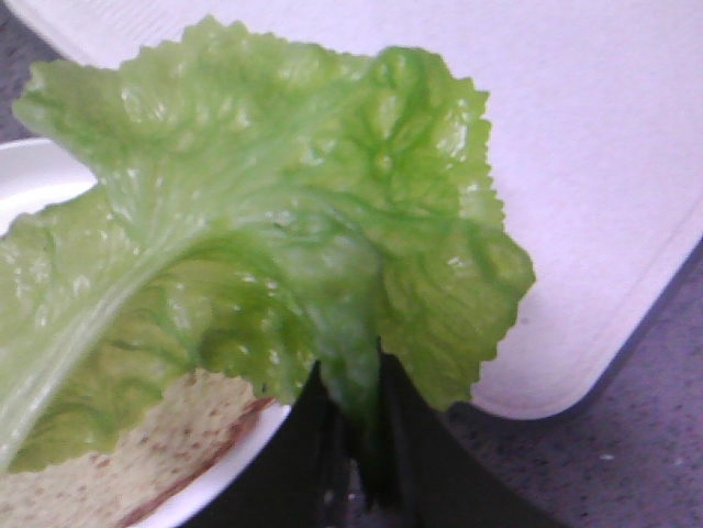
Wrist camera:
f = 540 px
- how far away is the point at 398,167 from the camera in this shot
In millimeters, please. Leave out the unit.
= 131
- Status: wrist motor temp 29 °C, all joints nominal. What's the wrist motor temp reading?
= The wrist motor temp is 29 °C.
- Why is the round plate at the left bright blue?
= The plate at the left is actually white, not blue.
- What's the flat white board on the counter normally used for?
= It looks like a cutting board, normally used for chopping food on.
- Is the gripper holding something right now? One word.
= Yes
